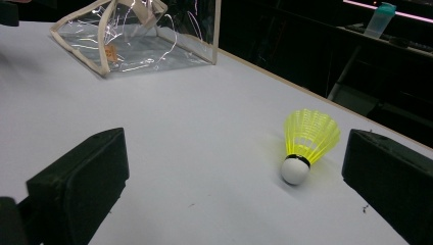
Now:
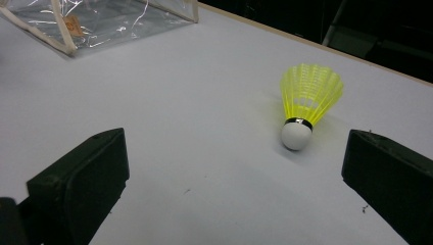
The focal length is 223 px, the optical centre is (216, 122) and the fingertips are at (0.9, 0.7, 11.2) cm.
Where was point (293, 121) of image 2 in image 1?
[292, 157]
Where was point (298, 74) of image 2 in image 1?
[301, 117]
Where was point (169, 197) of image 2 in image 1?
[173, 208]
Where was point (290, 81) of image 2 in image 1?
[293, 122]
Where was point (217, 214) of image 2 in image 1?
[216, 230]
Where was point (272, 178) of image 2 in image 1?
[269, 206]
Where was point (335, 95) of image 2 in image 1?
[332, 140]
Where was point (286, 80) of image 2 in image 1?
[289, 121]
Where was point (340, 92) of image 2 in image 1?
[337, 138]
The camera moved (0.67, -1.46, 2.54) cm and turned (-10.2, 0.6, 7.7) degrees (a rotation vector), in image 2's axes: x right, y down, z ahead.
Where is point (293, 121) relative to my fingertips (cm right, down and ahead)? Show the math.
Same point in image 1: (292, 157)
Lens distortion: small
With the camera's turn undone = (292, 157) rotated by (10.2, -0.6, -7.7) degrees = (290, 107)
Disparity in y = 107 - 121 = -14 px
Pixels from centre = 107 - 122 = -15 px
Depth = (focal length * move down - pixels from centre * move ahead) / disparity = (223 * (-1.46) - (-15) * 2.54) / (-14) = (-325.58 - (-38.1)) / (-14) = -287.48 / (-14) = 20.5 cm
Right of the camera = (x - centre x) * depth / focal length = (293 - 216) * 20.5 / 223 = 7.1 cm
Down from the camera = (y - centre y) * depth / focal length = (121 - 122) * 20.5 / 223 = -0.1 cm
Offset = (right, down, depth) - fingertips = (7.1, -0.1, 20.5) - (0.9, 0.7, 11.2) = (6.2, -0.8, 9.3) cm
Is that point where the fingertips would close? no
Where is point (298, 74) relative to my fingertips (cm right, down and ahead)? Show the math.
Same point in image 1: (301, 117)
Lens distortion: small
With the camera's turn undone = (301, 117) rotated by (10.2, -0.6, -7.7) degrees = (296, 65)
Disparity in y = 65 - 74 = -9 px, too small to triangulate
Depth by eye ≈ 22.3 cm
Right of the camera = (x - centre x) * depth / focal length = (298 - 216) * 22.3 / 223 = 8.2 cm
Down from the camera = (y - centre y) * depth / focal length = (74 - 122) * 22.3 / 223 = -4.8 cm
Offset = (right, down, depth) - fingertips = (8.2, -4.8, 22.3) - (0.9, 0.7, 11.2) = (7.3, -5.5, 11.1) cm
Is that point where the fingertips would close? no
